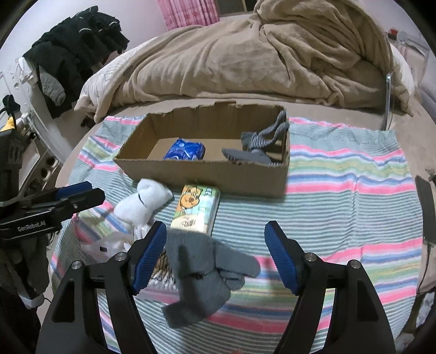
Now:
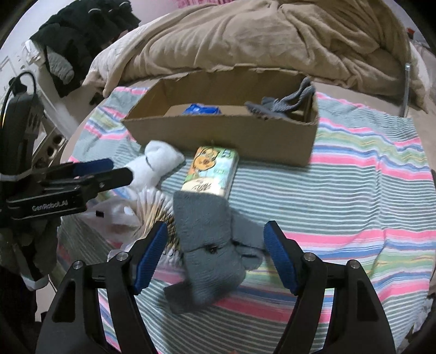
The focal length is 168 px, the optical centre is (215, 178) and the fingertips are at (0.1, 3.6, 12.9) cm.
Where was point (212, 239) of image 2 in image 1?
[199, 267]
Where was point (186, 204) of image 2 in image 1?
[176, 237]
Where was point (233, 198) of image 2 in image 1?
[216, 230]
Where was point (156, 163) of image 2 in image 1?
[147, 200]
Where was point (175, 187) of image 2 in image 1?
[166, 220]
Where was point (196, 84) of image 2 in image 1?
[181, 120]
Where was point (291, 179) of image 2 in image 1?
[268, 211]
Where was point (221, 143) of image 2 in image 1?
[204, 182]
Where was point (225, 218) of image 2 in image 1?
[208, 250]
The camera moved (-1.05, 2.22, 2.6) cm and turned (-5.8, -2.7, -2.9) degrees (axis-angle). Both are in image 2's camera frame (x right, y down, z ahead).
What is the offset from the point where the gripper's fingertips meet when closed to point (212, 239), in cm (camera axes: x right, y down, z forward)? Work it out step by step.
Match in image 1: (199, 267)
Lens distortion: too large to triangulate
Depth by eye ≈ 12.5 cm
Right of the camera ≈ -0.2 cm
Down from the camera ≈ 4.7 cm
Offset = (right, down, depth) - fingertips = (-0.2, 4.7, 12.5) - (0.1, 3.6, 12.9) = (-0.3, 1.1, -0.4) cm
Is that point where the fingertips would close? yes
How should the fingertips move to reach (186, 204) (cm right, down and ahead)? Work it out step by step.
Match in image 1: (176, 237)
Lens distortion: too large to triangulate
Depth by eye ≈ 13.4 cm
Right of the camera = (x - centre x) × depth / focal length = (186 - 215) × 13.4 / 168 = -2.3 cm
Down from the camera = (y - centre y) × depth / focal length = (204 - 178) × 13.4 / 168 = 2.1 cm
Offset = (right, down, depth) - fingertips = (-2.3, 2.1, 13.4) - (0.1, 3.6, 12.9) = (-2.4, -1.5, 0.5) cm
Is that point where the fingertips would close? maybe
